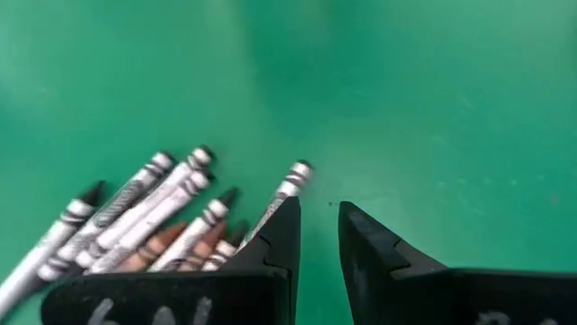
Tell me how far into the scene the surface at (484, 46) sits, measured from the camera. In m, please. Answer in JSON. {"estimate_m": 0.172}
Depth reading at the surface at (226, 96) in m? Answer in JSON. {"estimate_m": 0.169}
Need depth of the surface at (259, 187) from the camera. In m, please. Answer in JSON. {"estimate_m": 0.151}
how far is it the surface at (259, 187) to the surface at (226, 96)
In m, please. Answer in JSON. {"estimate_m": 0.058}
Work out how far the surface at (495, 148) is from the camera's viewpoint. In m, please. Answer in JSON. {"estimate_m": 0.152}
